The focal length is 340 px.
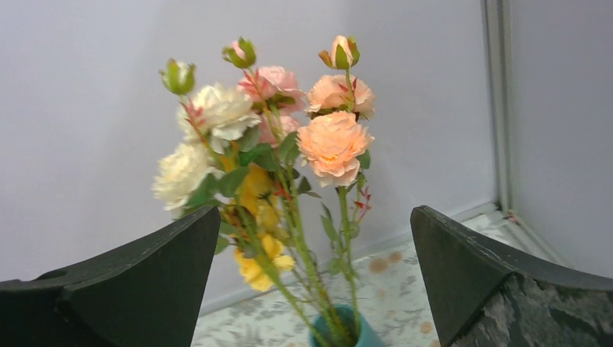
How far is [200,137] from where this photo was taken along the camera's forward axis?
0.313 meters

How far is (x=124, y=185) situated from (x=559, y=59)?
70.2 centimetres

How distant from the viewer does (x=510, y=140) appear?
623mm

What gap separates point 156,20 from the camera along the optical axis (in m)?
0.487

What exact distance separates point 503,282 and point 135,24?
0.555 metres

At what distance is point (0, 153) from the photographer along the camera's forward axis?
1.838 feet

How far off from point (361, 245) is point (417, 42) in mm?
432

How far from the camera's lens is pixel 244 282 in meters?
0.773

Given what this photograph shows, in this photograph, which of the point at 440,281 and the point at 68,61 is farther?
the point at 68,61

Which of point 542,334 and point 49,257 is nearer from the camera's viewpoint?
point 542,334

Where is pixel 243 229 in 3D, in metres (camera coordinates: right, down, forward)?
(-0.065, 0.058, 0.353)

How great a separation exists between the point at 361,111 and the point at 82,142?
18.70 inches

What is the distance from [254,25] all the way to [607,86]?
458 mm

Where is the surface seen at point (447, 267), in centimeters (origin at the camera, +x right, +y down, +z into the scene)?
(4.6, 3.1, 10.9)

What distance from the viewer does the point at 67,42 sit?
489 mm

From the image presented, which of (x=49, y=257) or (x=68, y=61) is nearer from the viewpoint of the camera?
(x=68, y=61)

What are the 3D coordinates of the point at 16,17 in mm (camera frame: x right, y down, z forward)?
(-393, -211, 469)

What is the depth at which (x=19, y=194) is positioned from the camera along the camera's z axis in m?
0.601

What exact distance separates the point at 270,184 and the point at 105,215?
43.2 centimetres

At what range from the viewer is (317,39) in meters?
0.523

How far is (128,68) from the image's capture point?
1.690ft

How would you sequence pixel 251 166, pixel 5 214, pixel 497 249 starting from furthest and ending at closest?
pixel 5 214, pixel 251 166, pixel 497 249

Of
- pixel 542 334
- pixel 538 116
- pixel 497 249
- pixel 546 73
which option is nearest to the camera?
pixel 542 334
